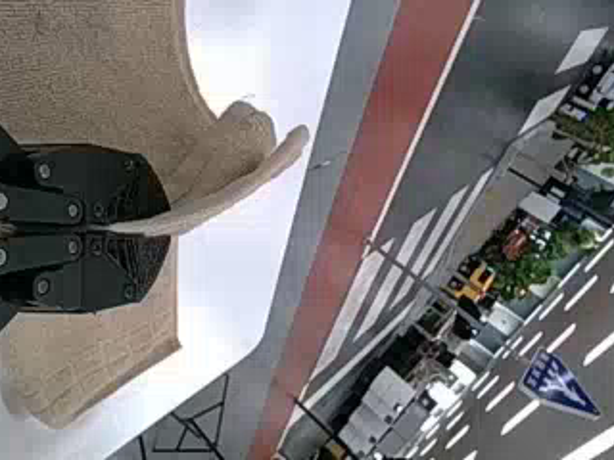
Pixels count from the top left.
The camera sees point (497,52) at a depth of 3.39 m.
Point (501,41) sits 3.31 m from the camera.
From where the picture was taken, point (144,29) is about 0.27 m away.
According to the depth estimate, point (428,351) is 9.58 m from the camera.
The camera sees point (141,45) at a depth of 0.27 m.
